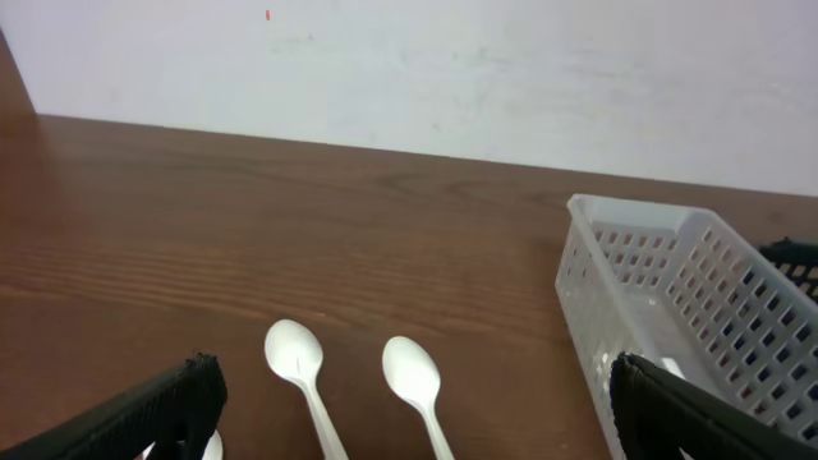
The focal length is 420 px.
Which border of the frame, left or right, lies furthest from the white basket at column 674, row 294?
left
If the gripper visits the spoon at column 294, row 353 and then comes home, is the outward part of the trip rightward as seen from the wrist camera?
no
